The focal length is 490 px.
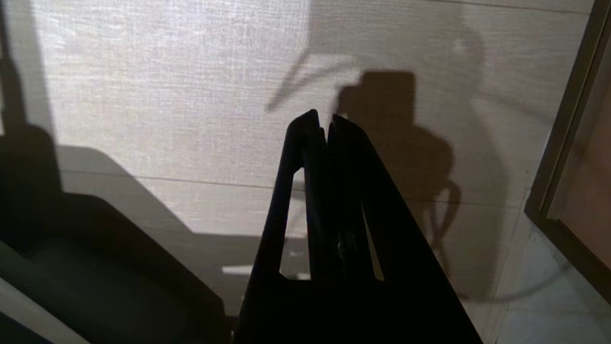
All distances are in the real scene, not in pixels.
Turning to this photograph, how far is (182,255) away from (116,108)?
6.88 inches

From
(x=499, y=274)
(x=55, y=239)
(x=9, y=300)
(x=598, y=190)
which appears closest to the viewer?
(x=9, y=300)

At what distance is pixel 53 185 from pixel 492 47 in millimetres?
451

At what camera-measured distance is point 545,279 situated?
0.556 meters

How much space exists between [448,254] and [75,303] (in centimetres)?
36.9

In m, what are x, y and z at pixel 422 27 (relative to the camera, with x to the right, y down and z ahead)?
(0.104, -0.129, 0.438)

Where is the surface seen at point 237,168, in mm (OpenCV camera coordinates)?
(-69, -4, 494)

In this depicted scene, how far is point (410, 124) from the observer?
1.559 feet

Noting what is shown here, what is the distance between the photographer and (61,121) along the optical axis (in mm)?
471

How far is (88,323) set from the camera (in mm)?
348

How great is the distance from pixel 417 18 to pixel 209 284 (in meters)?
0.354

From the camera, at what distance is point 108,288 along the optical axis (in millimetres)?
460

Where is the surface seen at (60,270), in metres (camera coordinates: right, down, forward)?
(-0.222, 0.089, 0.442)

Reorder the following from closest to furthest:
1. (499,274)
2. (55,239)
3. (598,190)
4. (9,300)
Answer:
(9,300) < (598,190) < (55,239) < (499,274)

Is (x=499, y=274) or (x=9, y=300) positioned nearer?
(x=9, y=300)

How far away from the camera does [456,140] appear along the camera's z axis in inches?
19.04

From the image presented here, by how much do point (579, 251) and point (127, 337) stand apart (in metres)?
0.377

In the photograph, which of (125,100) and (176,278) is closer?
(125,100)

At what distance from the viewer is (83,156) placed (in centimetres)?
48.7

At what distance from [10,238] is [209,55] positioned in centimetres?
28.6

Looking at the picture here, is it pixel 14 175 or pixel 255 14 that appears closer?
pixel 255 14

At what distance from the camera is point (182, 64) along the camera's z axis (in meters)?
0.449

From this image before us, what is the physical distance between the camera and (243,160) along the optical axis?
491 millimetres
